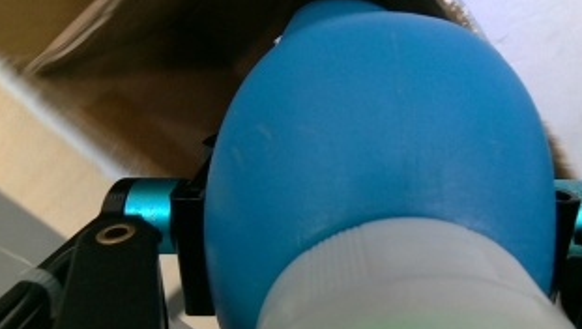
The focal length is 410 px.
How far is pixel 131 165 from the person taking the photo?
12.6 cm

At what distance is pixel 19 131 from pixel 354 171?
0.317 metres

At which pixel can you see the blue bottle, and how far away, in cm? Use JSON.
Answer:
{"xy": [382, 178], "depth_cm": 6.7}

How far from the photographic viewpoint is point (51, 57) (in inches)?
4.40

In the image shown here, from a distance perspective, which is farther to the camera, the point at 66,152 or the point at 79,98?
the point at 66,152

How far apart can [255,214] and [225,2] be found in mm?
211

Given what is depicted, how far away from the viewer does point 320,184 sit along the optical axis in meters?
0.069

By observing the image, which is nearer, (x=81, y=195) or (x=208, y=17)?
(x=208, y=17)

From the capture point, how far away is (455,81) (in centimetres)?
7.1

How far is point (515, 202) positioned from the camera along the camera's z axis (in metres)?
0.070

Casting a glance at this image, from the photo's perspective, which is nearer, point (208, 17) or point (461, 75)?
point (461, 75)

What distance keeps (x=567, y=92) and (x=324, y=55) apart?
0.273 meters

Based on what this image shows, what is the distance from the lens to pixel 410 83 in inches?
2.76

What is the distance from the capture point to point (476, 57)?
0.240 ft

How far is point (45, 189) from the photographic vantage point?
32.4 centimetres

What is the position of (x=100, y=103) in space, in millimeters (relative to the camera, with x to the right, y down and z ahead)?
(-60, -19, 131)

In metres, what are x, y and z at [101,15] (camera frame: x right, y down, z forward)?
(-0.048, -0.038, 0.107)
